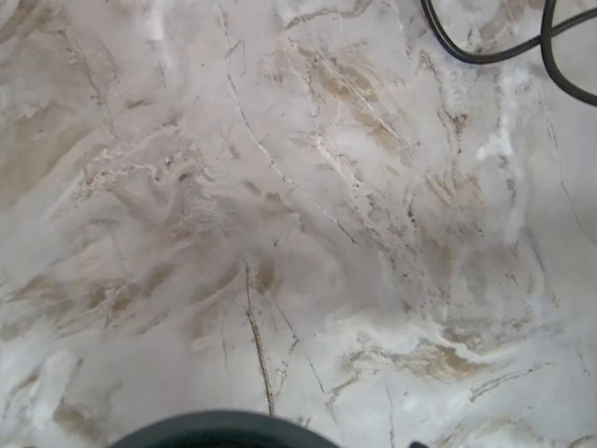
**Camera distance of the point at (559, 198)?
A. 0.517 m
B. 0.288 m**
B

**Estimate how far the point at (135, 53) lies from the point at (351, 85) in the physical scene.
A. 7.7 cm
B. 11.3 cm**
B

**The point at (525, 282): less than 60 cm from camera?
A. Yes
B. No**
A

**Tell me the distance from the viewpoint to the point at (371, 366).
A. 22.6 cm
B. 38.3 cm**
A

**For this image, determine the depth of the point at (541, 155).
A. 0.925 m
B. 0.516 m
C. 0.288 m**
C

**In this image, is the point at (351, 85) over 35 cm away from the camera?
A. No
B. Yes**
A

